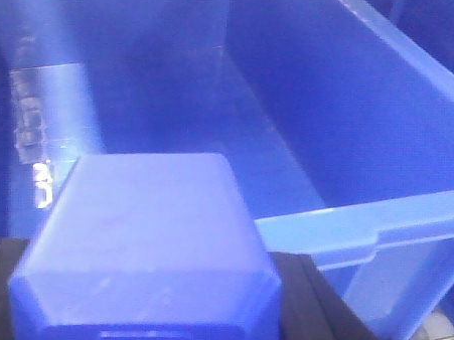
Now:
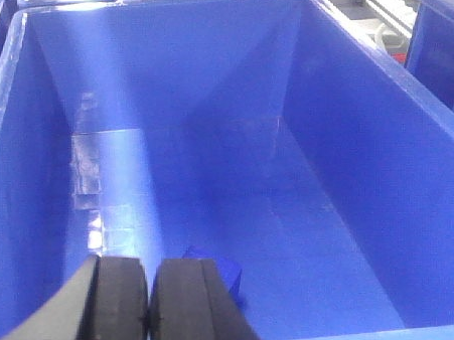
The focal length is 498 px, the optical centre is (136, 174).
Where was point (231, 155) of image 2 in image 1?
[175, 85]
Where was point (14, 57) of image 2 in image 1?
out of view
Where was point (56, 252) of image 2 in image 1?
[0, 187]
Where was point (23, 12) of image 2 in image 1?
out of view
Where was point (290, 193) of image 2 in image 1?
[233, 118]
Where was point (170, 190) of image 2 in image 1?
[115, 121]
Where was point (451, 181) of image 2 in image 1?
[384, 82]
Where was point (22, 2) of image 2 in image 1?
out of view
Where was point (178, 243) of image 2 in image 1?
hidden
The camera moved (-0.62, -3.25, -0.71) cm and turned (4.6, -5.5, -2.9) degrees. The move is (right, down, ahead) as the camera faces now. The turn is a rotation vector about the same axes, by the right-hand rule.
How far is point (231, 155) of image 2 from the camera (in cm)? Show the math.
Match in image 1: (175, 85)
Lens distortion: small
Corrected for the turn = (175, 85) rotated by (-4.6, 5.5, 2.9) degrees = (226, 128)
Shift in y = 128 - 155 = -27 px
Pixels from centre = 128 - 174 = -46 px
Depth = (focal length * move down - pixels from centre * move ahead) / shift = (498 * (-3.25) - (-46) * (-0.71)) / (-27) = (-1618.5 - 32.66) / (-27) = -1651.16 / (-27) = 61.2 cm
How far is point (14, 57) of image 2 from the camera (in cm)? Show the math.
Match in image 1: out of view, so can't triangulate
Depth: about 48.2 cm
